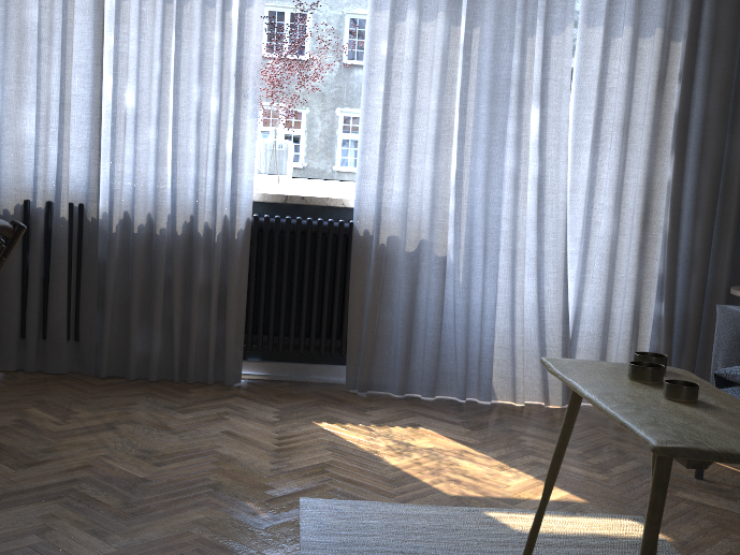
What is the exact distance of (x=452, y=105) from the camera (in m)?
4.02

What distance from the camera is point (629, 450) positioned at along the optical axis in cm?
354

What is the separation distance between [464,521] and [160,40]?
2401 millimetres

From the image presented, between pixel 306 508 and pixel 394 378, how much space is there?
1548 mm

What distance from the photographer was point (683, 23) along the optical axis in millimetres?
4073

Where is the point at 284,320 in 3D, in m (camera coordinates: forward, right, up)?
(4.13, -0.37, -0.19)

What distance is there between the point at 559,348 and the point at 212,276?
152 centimetres

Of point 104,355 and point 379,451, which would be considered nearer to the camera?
point 379,451

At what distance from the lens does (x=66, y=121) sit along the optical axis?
3.93m

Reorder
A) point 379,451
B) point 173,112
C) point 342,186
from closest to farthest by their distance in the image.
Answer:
point 379,451 → point 173,112 → point 342,186

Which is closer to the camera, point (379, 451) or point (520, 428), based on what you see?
point (379, 451)

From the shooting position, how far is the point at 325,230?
4143 mm

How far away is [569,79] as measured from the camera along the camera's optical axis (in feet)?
13.4

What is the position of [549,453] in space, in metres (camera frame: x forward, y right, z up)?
(3.41, 0.64, -0.63)

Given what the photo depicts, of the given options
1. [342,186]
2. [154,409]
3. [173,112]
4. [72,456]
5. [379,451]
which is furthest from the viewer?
[342,186]

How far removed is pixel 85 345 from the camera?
4.05 metres

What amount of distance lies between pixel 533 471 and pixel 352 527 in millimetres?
880

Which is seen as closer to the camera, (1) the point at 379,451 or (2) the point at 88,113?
(1) the point at 379,451

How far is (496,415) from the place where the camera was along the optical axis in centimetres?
391

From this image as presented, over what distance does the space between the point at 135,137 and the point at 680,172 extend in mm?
2303

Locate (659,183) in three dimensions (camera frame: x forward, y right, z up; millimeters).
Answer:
(4129, 1233, 401)

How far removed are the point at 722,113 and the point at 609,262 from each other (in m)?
0.77

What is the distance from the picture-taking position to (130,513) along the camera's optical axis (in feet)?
8.17
